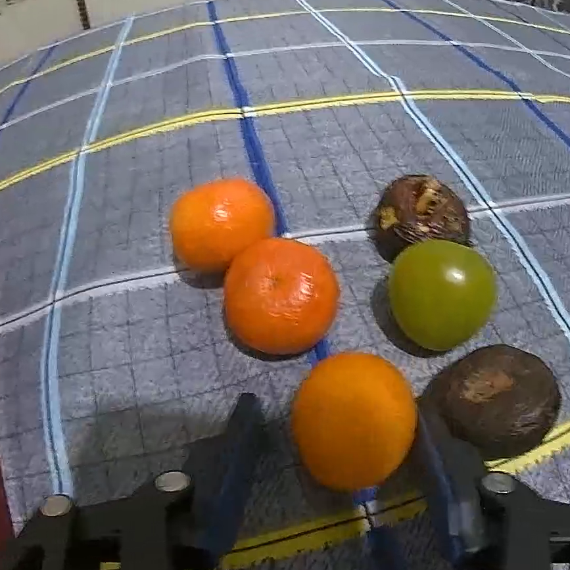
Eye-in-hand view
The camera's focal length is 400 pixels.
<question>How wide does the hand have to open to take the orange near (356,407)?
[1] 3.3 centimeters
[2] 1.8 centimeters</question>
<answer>[1] 3.3 centimeters</answer>
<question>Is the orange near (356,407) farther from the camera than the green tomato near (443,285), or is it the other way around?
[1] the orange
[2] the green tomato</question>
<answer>[2] the green tomato</answer>
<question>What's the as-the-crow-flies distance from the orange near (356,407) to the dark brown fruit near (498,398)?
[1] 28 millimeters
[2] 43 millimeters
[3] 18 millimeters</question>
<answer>[2] 43 millimeters</answer>
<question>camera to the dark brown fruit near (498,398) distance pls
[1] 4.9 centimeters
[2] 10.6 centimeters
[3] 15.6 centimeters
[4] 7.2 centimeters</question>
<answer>[2] 10.6 centimeters</answer>
